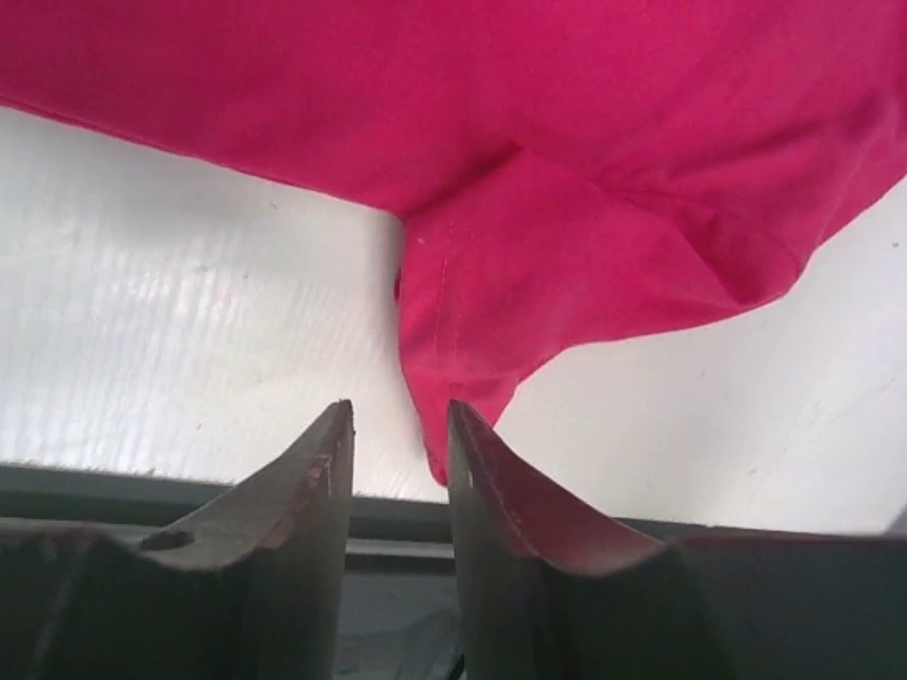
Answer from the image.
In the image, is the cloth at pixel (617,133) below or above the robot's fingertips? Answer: above
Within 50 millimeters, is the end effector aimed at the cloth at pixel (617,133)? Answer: no
